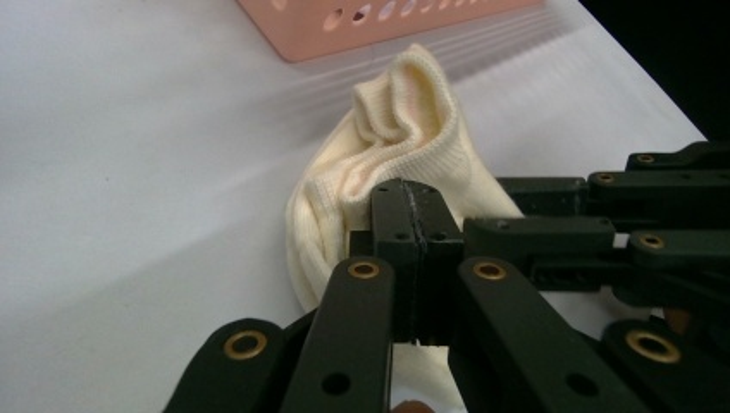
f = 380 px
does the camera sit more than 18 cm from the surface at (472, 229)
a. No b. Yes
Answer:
a
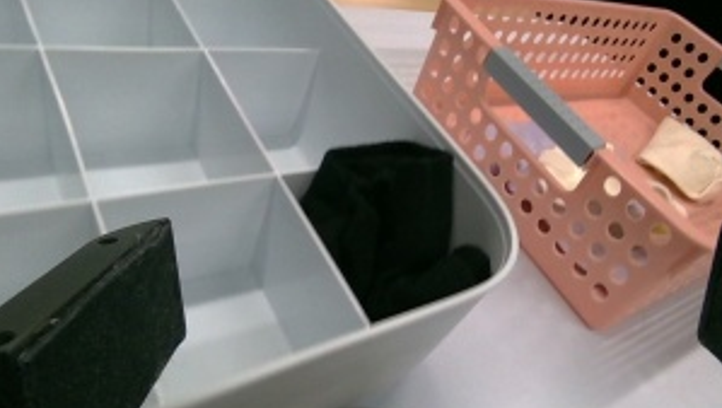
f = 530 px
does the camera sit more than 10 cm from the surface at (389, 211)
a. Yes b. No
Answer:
a
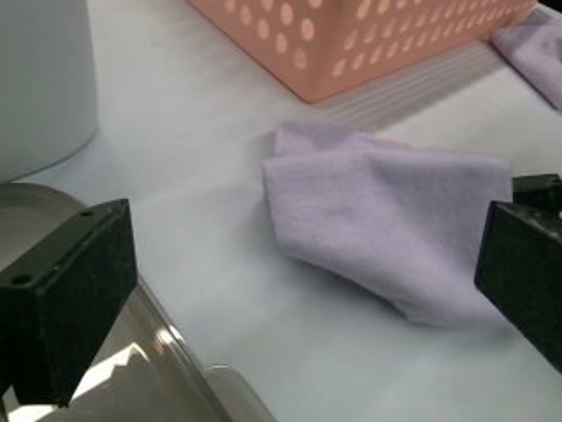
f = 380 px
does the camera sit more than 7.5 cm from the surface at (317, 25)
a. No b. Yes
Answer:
b
